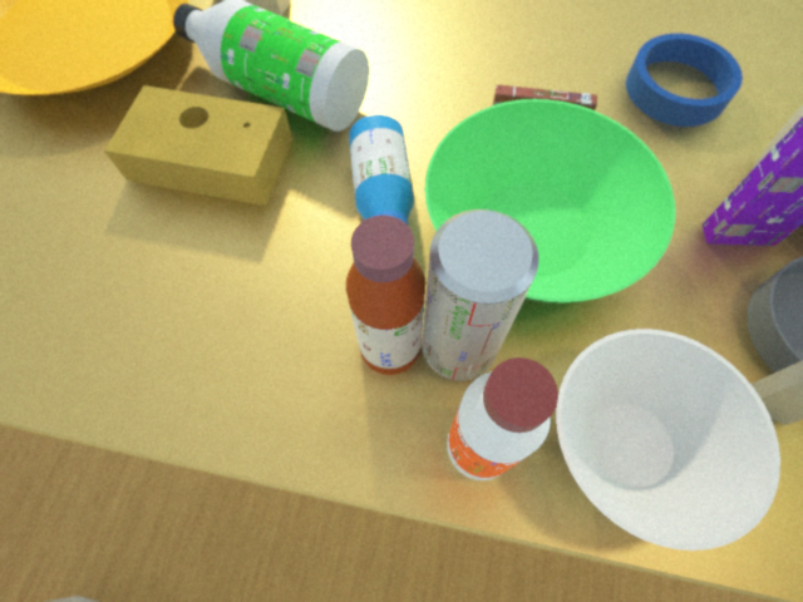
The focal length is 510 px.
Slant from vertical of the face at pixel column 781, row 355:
1 deg
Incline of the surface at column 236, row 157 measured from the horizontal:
0 deg
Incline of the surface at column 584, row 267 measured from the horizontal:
40 deg
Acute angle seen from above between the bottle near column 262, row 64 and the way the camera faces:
59 deg
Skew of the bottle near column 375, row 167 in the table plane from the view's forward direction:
6 deg
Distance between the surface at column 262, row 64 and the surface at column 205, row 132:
7.3 centimeters
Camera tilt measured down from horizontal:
65 deg
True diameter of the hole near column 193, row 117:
2.4 centimeters
